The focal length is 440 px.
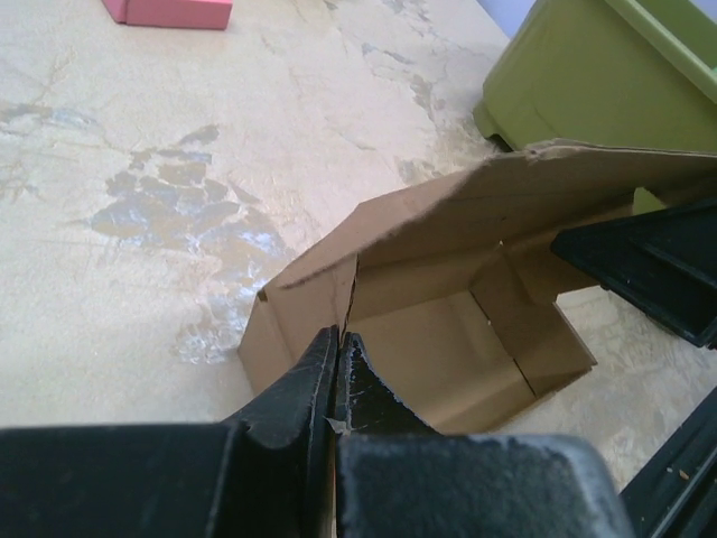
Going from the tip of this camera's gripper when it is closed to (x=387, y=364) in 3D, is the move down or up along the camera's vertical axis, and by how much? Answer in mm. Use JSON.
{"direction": "down", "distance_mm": 30}

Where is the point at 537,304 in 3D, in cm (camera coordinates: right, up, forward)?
(10.9, -2.0, 27.6)

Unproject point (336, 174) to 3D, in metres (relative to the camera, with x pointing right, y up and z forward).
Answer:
(-0.022, 0.075, 0.333)

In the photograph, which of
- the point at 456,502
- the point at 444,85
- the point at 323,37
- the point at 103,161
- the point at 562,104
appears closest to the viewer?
the point at 456,502

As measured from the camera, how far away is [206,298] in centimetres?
23.5

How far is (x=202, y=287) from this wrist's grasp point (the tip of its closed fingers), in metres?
0.121

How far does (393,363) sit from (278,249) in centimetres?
10.0

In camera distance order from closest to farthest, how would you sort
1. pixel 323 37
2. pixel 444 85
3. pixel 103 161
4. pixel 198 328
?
1. pixel 198 328
2. pixel 103 161
3. pixel 323 37
4. pixel 444 85

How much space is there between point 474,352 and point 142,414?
0.644 feet

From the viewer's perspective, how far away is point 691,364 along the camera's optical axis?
41.1 cm

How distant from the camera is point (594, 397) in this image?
32.8 cm

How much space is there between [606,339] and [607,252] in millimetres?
197

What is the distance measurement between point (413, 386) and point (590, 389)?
0.161 m

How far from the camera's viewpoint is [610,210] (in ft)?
0.727

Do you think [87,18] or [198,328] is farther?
[87,18]

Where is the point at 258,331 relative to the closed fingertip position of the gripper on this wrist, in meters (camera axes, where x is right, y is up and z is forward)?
(-0.040, -0.002, 0.047)

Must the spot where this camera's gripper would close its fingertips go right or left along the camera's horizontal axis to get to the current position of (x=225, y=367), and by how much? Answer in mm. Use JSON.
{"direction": "left", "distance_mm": 63}

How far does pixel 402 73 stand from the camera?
1.522ft

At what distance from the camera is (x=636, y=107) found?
347mm

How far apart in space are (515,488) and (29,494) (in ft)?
0.113

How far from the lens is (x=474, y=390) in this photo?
0.274 meters

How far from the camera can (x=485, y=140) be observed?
1.527 ft

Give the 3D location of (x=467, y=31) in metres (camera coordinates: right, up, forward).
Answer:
(0.144, 0.339, 0.610)

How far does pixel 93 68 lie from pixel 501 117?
1.158 feet

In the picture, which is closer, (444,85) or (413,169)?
(413,169)

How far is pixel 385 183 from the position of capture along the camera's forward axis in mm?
354

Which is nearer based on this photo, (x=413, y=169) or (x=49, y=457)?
(x=49, y=457)
